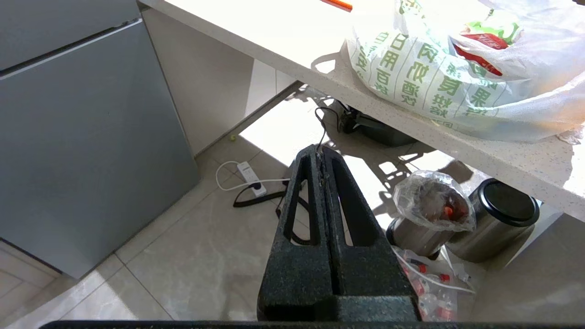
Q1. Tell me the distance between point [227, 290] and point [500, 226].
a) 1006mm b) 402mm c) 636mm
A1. a

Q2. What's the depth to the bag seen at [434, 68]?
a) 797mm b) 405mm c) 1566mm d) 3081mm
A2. b

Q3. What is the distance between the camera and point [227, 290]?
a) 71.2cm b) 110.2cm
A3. b

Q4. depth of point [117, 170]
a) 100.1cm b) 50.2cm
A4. a

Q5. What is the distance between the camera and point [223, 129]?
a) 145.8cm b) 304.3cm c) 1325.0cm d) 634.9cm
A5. a

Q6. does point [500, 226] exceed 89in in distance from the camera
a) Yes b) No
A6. b

